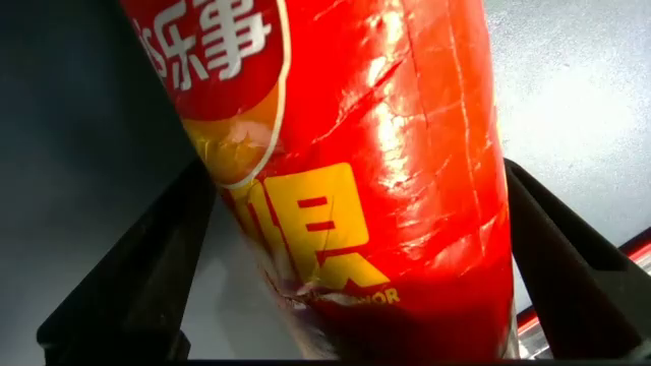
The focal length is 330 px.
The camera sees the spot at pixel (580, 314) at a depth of 80 mm.
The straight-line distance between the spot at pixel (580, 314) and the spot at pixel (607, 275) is 12 mm.
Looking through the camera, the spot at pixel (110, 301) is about 72 mm away.
